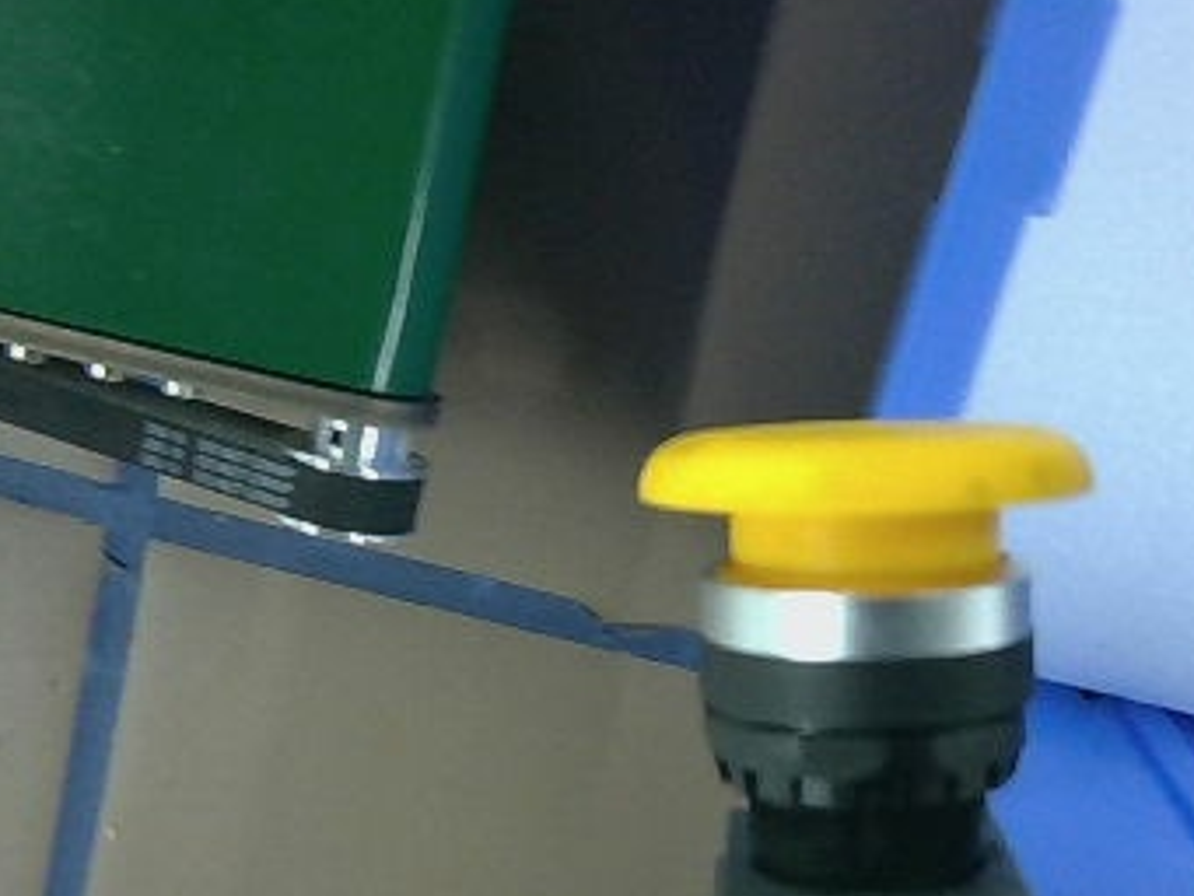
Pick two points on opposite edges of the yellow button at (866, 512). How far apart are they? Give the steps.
Physical size: about 1.4 cm
Opposite edges: (866, 421), (866, 589)
Size in the image = 589 - 421 = 168 px
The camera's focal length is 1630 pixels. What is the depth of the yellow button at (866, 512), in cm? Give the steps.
Distance = focal length * physical size / size in the image = 1630 * 1.4 / 168 = 13.6 cm
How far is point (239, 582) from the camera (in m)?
0.380
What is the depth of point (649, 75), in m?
0.347
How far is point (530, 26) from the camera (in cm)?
34.4
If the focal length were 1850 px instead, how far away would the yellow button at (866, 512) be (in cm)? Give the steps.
Distance = focal length * physical size / size in the image = 1850 * 1.4 / 168 = 15.4 cm
